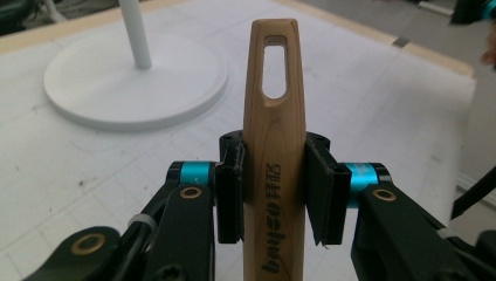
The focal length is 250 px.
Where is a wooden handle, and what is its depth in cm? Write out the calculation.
Position in the image: (274, 131)
Edges: (248, 149), (303, 149)
Apparent span = 303 - 248 = 55 px
Real span ≈ 1.7 cm
Depth = focal length × real span / apparent span = 250 × 1.7 / 55 = 7.7 cm
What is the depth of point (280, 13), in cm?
50.1
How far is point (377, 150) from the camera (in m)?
0.270
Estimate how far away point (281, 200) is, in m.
0.080
